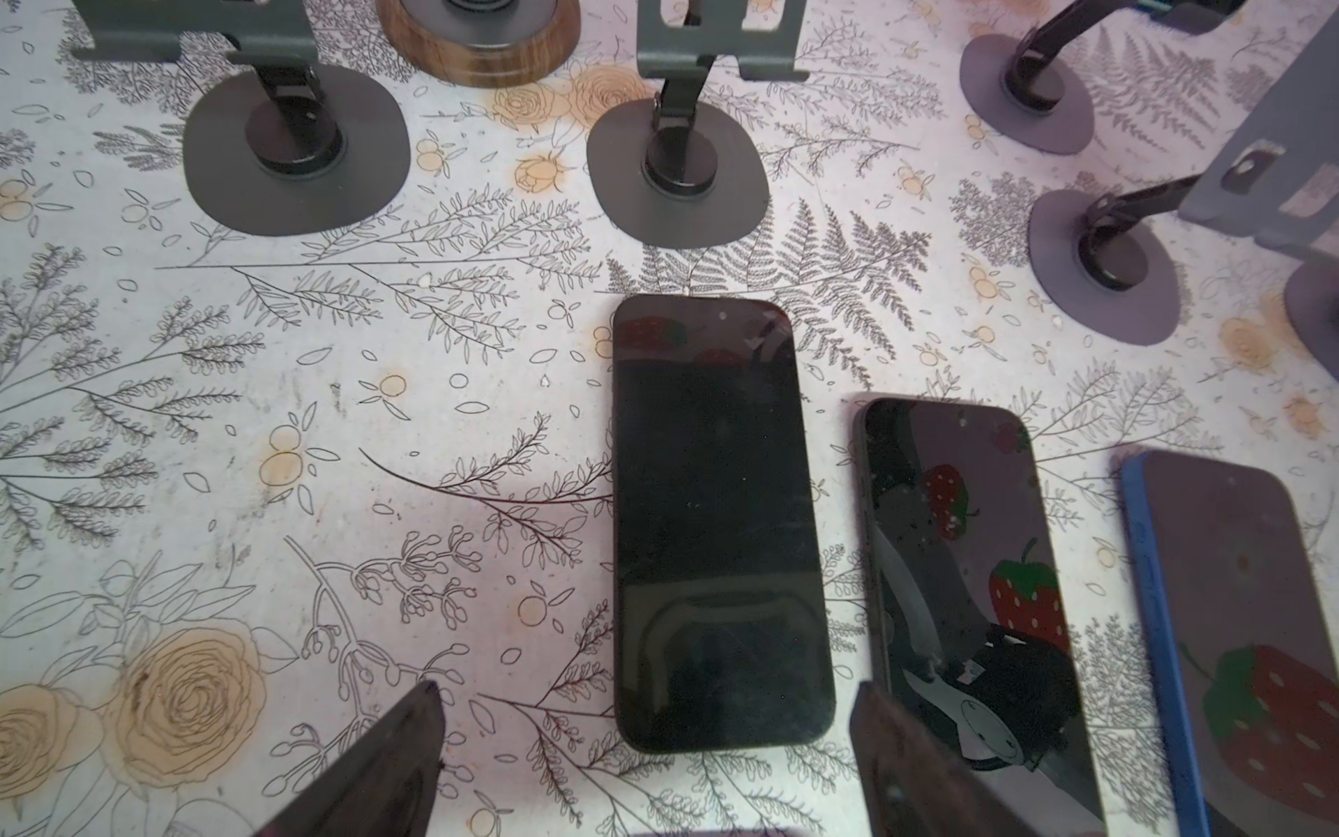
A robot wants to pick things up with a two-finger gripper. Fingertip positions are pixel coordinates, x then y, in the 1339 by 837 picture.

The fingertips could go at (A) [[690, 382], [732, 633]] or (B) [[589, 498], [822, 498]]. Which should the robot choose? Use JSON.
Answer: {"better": "B", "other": "too_narrow"}

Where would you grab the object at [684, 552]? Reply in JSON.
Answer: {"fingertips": [[585, 498], [826, 497]]}

